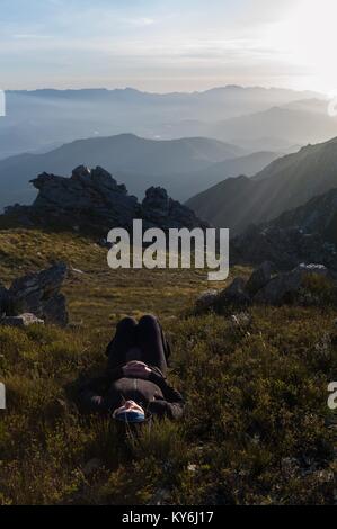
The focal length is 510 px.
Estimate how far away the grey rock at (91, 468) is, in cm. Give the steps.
Edge pixels: (92, 458), (92, 475)
Real size ≈ 21.3 cm
Size in pixels = 475 - 458 = 17 px
Distance = focal length × real size / size in pixels = 510 × 21.3 / 17 = 639.0 cm
